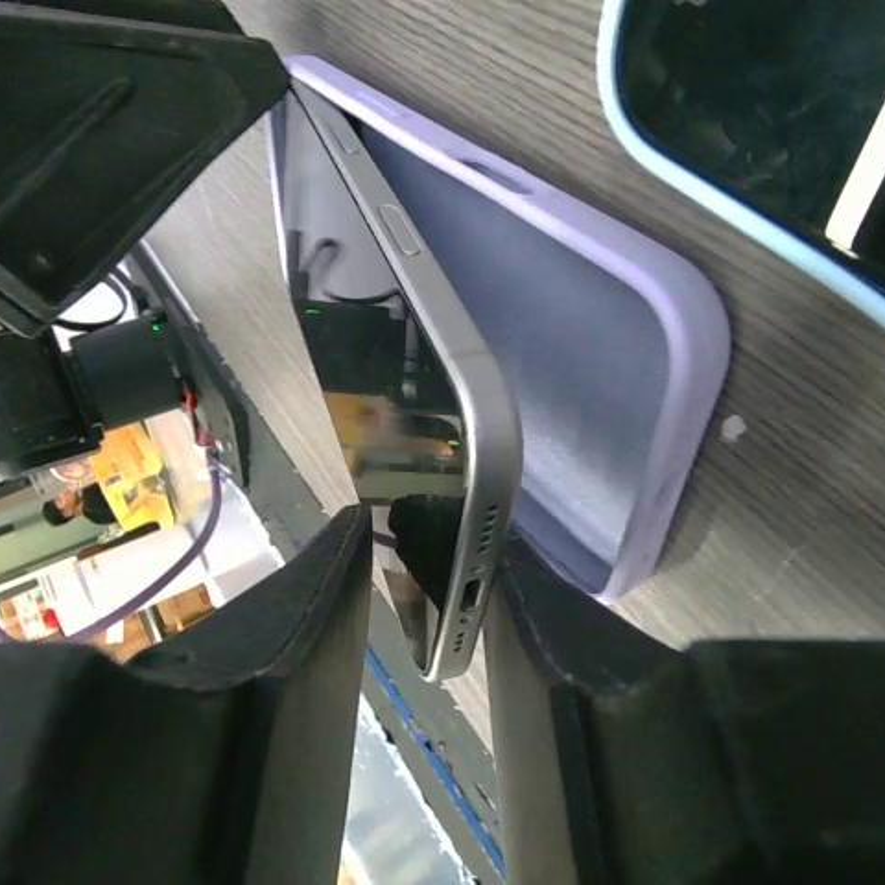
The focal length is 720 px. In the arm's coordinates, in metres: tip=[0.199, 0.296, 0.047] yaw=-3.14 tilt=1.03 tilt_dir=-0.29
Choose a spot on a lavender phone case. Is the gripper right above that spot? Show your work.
Lavender phone case: pixel (603, 327)
Where the gripper would land: (422, 528)
Gap right in the picture ≈ 0.011 m
Gap up in the picture ≈ 0.042 m
Picture right, in the arm's axes = (cos(yaw), sin(yaw)) = (cos(-3.14), sin(-3.14)) = (-1.000, -0.002)
Picture up, in the arm's axes = (-sin(yaw), cos(yaw)) = (0.002, -1.000)
Move = gap right × picture right + gap up × picture up = 0.011 × (-1.000, -0.002) + 0.042 × (0.002, -1.000) = (-0.011, -0.042) m
Target = tip + move = (0.199, 0.296) + (-0.011, -0.042) = (0.188, 0.254) m
Distance to move = √((-0.011)² + (-0.042)²) = 0.043 m
Lined up (within 0.02 m)? 0.043 ≥ 0.02, so no
